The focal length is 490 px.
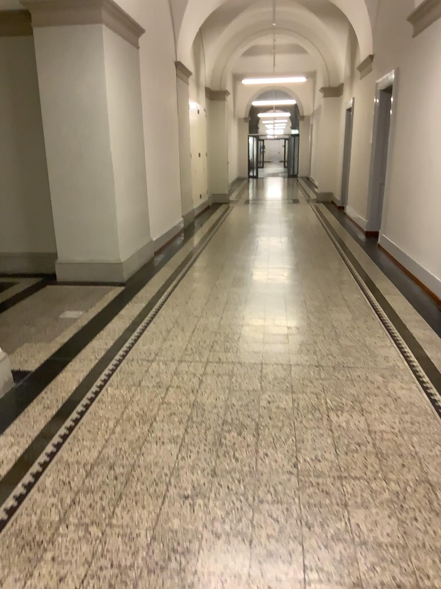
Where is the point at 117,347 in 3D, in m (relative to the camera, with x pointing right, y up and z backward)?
(-0.80, -0.47, -3.84)

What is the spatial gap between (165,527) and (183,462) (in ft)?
1.42

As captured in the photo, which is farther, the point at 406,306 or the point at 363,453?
the point at 406,306

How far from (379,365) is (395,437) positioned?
2.91 feet

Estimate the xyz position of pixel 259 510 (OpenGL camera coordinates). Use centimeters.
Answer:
(17, -96, -210)

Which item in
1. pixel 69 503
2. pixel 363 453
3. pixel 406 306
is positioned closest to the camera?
pixel 69 503

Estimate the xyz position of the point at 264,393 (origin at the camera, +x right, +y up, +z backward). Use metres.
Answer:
(0.28, -0.67, -3.09)

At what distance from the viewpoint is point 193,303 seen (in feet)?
16.0

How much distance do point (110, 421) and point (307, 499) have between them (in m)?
1.22

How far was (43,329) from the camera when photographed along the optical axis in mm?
4254

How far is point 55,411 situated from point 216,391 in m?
0.98

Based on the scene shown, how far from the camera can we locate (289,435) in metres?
2.64

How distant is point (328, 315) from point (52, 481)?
288 cm

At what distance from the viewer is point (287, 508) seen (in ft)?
6.94

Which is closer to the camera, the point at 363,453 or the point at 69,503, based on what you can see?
the point at 69,503

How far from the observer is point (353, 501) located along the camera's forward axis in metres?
2.15

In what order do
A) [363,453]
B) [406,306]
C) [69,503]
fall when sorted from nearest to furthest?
[69,503] → [363,453] → [406,306]

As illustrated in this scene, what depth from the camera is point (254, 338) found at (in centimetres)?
399

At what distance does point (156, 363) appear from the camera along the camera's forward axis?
355 cm

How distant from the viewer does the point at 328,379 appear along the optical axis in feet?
10.7

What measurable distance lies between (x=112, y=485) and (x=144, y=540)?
0.39 meters

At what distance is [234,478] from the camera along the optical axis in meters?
2.31
